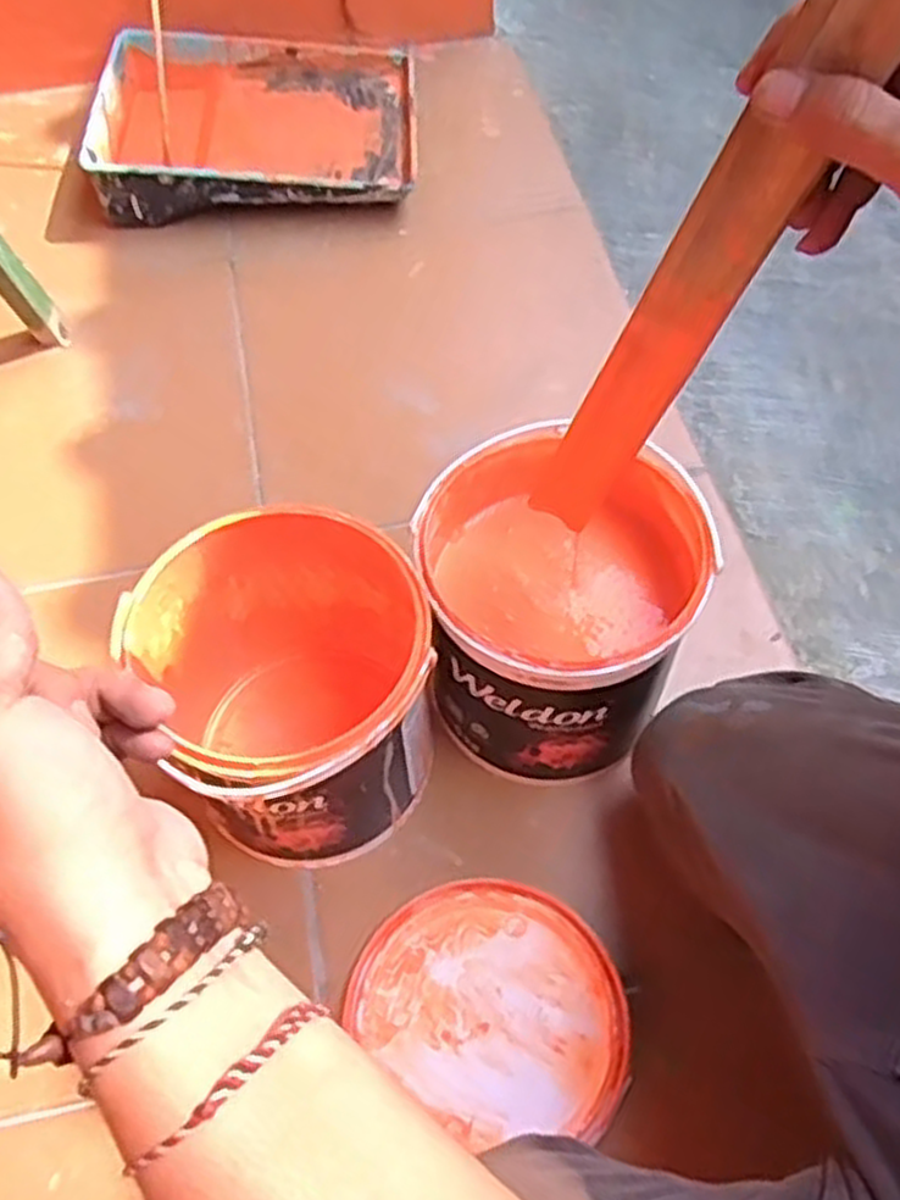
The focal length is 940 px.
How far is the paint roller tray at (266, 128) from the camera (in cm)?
107.2
